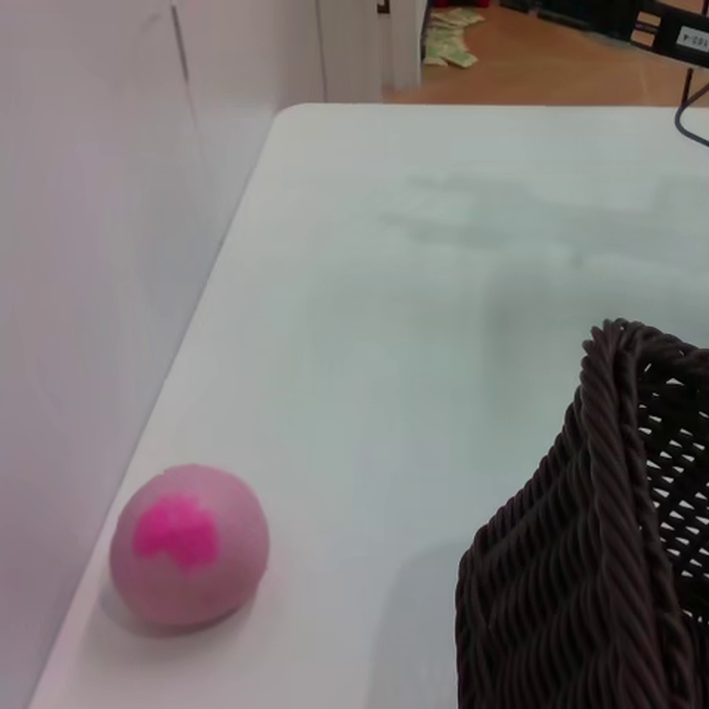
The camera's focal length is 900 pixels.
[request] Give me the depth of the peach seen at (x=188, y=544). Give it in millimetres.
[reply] 353mm
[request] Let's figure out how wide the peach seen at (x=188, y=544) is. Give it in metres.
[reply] 0.061m
